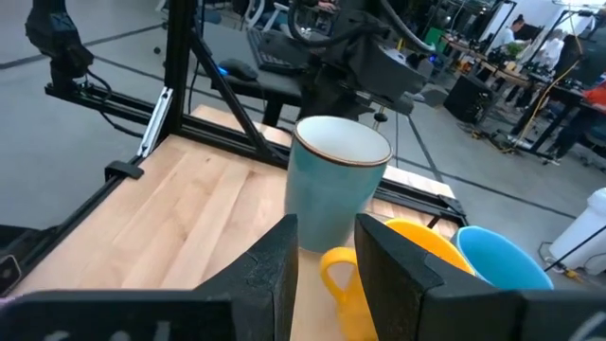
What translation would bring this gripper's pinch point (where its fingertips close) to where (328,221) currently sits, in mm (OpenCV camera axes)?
(16, 30, 198)

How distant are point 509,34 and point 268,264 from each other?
231.85 inches

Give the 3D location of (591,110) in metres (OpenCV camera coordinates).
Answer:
(3.560, -0.760, 3.741)

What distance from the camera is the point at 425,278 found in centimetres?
6.2

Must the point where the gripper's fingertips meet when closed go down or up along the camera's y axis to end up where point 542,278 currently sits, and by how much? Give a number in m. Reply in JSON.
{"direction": "down", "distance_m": 0.077}

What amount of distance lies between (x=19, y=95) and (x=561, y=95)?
5349 mm

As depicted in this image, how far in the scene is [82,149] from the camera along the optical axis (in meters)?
1.829

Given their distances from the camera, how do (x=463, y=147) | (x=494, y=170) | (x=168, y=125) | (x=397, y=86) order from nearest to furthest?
(x=397, y=86), (x=168, y=125), (x=494, y=170), (x=463, y=147)

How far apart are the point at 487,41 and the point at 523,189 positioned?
2704mm

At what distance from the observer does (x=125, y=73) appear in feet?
9.105

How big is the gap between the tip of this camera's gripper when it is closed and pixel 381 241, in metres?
0.029

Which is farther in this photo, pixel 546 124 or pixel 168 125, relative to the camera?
pixel 546 124

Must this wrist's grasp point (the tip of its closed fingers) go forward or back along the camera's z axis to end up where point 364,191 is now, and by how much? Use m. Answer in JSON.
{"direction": "forward", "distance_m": 0.183}

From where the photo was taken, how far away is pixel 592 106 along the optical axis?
3.539m

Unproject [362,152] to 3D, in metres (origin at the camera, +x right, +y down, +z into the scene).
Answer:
(0.057, -0.018, 0.285)

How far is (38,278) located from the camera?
371mm

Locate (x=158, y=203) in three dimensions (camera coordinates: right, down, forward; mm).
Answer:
(-244, 53, 524)

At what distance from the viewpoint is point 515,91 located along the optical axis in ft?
14.680

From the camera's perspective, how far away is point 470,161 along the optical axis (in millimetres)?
3525

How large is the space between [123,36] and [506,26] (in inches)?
212.44

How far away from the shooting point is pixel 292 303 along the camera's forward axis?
0.277 feet

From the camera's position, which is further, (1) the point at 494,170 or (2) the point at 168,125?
(1) the point at 494,170

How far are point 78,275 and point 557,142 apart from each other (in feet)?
17.335

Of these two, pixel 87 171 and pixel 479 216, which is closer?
pixel 87 171

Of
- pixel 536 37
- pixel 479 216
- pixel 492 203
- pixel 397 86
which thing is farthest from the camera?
pixel 536 37

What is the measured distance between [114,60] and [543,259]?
408.9cm

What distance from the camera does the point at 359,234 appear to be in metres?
0.101
